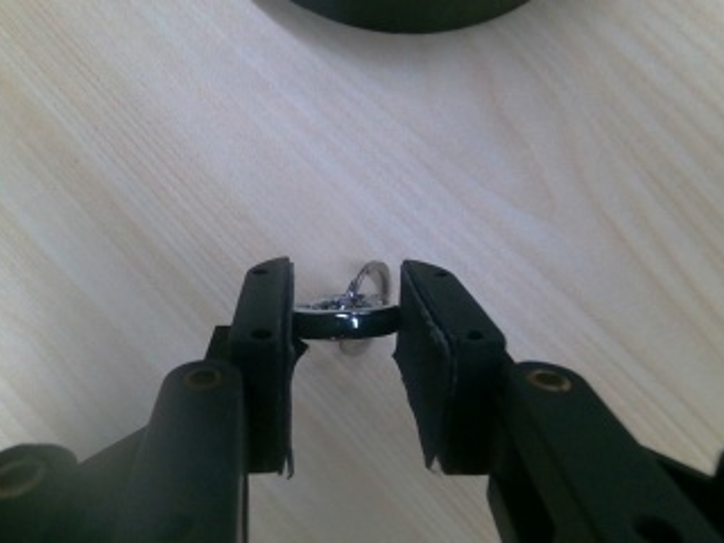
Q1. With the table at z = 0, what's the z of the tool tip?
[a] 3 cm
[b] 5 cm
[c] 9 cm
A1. [b]

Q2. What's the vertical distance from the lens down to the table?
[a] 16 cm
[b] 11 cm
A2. [a]

